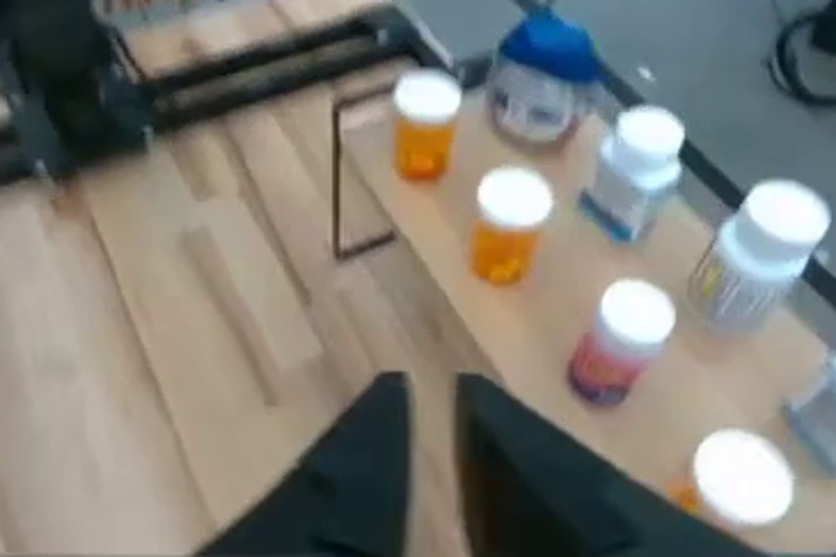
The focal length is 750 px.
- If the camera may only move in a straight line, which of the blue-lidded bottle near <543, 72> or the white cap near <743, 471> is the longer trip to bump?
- The blue-lidded bottle
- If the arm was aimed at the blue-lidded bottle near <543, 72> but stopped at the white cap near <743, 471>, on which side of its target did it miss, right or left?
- Right
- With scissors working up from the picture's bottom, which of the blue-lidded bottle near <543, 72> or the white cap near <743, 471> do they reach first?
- The white cap
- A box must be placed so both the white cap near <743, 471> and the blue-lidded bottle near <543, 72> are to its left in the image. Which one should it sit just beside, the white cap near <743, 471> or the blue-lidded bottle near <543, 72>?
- The white cap
